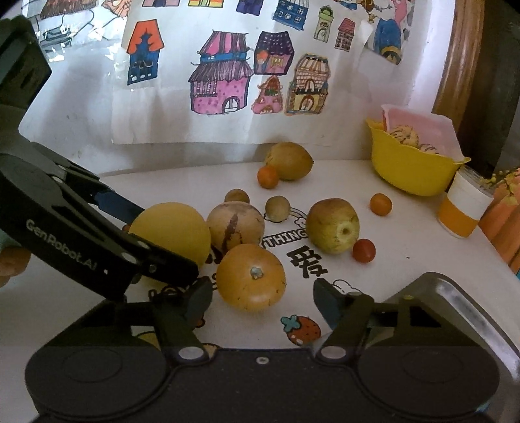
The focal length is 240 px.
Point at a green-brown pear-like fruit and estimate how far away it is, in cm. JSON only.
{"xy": [332, 225], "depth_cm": 20.1}
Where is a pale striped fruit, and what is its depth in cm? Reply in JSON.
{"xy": [235, 225], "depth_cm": 18.6}
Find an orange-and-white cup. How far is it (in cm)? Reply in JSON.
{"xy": [461, 208], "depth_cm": 28.8}
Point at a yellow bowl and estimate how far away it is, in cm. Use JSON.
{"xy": [413, 169], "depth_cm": 33.3}
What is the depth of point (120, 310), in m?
0.07
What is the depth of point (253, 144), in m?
0.34
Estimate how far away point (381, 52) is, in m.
0.33
